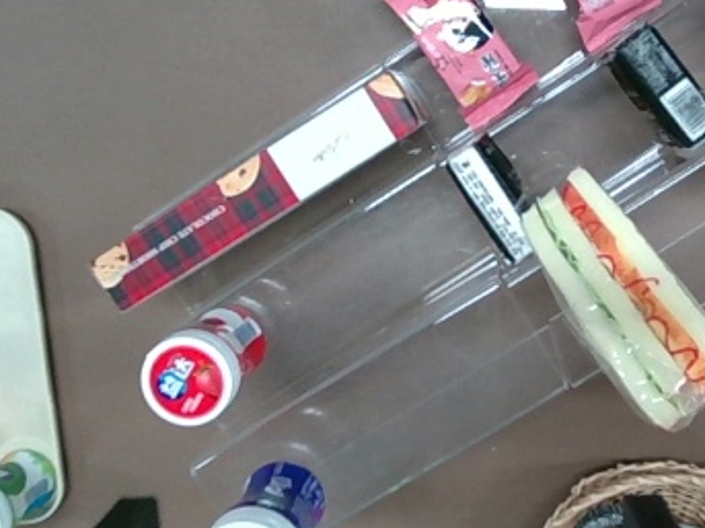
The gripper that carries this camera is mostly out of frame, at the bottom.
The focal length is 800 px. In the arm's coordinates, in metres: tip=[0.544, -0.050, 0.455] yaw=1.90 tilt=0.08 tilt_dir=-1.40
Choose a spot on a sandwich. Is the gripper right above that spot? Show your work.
Sandwich: pixel (652, 337)
Where the gripper would land: (485, 230)
Gap right in the image: about 0.089 m
Gap up in the image: about -0.025 m
Image right, in the arm's axes = (cos(yaw), sin(yaw)) = (cos(1.90), sin(1.90)) = (-0.323, 0.946)
Image up, in the arm's axes = (-sin(yaw), cos(yaw)) = (-0.946, -0.323)
Move = gap right * image right + gap up * image up = 0.089 * (-0.323, 0.946) + (-0.025) * (-0.946, -0.323) = (-0.005, 0.092) m
New position = tip + move = (0.544, -0.050) + (-0.005, 0.092) = (0.539, 0.042) m
Length of the move = sqrt((-0.005)^2 + 0.092^2) = 0.092 m
Lined up (within 0.02 m)? 0.092 >= 0.02, so no
